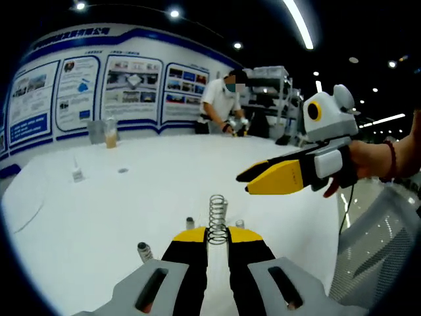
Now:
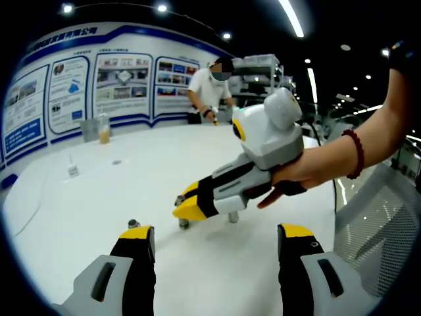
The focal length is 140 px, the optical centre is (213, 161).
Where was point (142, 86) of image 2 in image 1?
[151, 91]
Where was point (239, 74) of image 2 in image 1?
[248, 84]
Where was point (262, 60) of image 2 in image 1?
[272, 71]
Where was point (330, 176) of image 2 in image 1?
moved
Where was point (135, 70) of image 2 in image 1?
[145, 74]
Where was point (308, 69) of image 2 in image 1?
[317, 82]
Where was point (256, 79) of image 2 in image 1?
[265, 90]
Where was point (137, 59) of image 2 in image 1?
[148, 64]
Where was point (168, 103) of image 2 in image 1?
[176, 110]
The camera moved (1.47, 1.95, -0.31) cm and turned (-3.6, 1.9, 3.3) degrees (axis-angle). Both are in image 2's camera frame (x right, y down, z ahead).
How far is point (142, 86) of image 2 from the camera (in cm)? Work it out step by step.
Match in image 1: (151, 91)
Lens distortion: too large to triangulate
Depth ≈ 175.3 cm
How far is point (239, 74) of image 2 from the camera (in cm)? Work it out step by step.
Match in image 1: (248, 84)
Lens distortion: too large to triangulate
Depth ≈ 254.2 cm
